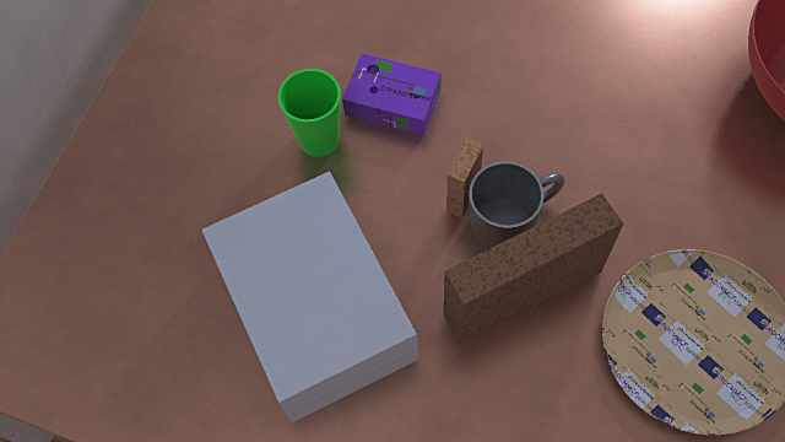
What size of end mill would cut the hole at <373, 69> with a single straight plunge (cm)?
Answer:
1.4
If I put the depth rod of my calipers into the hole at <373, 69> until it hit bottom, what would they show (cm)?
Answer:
0.8
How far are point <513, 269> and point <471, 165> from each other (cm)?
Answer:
14.0
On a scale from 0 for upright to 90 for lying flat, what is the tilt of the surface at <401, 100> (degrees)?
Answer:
90
